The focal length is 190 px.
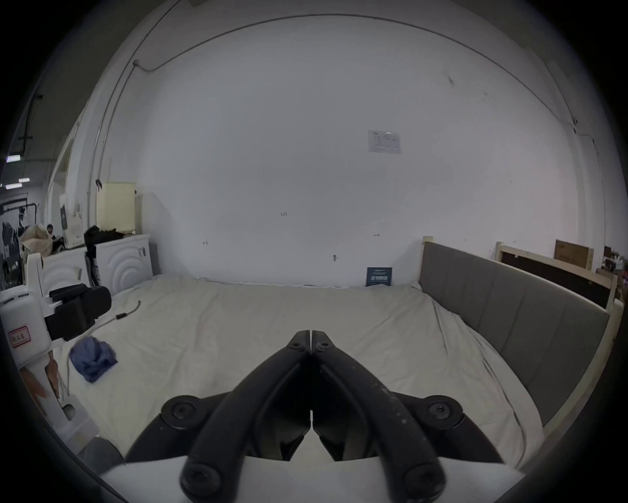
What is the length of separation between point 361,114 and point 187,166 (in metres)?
1.382

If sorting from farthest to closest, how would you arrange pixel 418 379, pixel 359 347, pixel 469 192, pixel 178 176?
pixel 178 176 → pixel 469 192 → pixel 359 347 → pixel 418 379

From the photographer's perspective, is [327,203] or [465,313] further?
[327,203]

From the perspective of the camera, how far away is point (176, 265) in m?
1.329

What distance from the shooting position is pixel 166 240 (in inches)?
51.41

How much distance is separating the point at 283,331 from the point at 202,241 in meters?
1.038

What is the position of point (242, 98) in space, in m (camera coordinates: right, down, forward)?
(-0.557, -1.192, 1.045)

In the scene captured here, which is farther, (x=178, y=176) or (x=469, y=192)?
(x=178, y=176)

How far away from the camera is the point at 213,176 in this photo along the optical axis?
118.0 centimetres

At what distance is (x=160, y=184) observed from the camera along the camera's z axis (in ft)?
4.020

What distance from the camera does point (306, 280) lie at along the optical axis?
1247 millimetres

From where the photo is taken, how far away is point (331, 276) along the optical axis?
4.036ft

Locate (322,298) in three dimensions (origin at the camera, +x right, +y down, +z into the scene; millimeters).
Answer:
(45, 248, 983)

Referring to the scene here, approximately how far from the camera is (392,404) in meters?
0.044

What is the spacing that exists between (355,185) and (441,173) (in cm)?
65.8

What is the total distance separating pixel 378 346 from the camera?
55.4cm

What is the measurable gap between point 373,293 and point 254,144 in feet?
4.112

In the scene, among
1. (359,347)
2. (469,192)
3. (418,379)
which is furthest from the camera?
(469,192)

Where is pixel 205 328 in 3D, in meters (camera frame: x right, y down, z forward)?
(-0.429, 0.302, 0.610)

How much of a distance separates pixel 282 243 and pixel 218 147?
0.890 meters

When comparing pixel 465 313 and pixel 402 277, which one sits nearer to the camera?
pixel 465 313

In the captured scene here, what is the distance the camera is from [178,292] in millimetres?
902

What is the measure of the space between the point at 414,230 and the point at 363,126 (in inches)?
30.92
